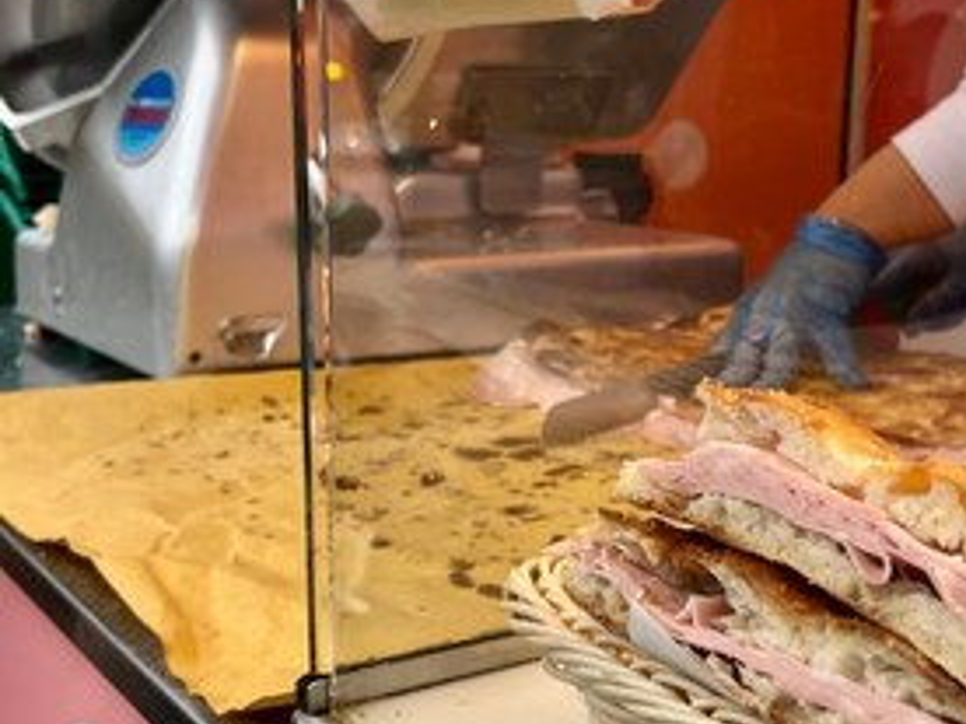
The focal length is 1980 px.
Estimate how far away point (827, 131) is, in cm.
215.4
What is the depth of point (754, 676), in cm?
84.3
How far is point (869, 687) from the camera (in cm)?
81.8
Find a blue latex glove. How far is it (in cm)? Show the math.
Pixel: (803, 309)
Opposite edges: (747, 386), (859, 232)
Span in the image = √((859 − 747)² + (386 − 232)²) = 190 px
True span ≈ 15.0 cm
Depth = focal length × true span ÷ span in the image = 1980 × 15.0 ÷ 190 = 156.3 cm
